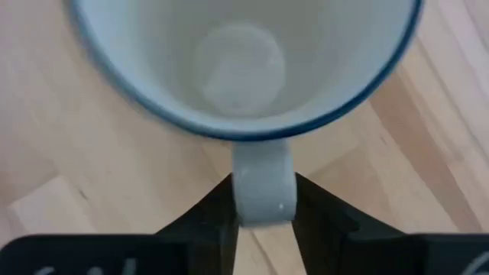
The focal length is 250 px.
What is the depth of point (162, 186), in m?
0.17
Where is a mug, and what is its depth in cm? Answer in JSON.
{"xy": [248, 69], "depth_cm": 16.2}
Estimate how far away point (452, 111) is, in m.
0.17
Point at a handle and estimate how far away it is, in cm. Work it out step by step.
Location: (263, 176)
Edge pixels: (233, 185), (295, 181)
Size in pixels = sqrt((295 - 233)**2 + (185 - 181)**2) = 62 px
Physical size ~ 2.2 cm
Depth = focal length * physical size / size in pixels = 250 * 2.2 / 62 = 8.9 cm
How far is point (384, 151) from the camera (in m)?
0.17
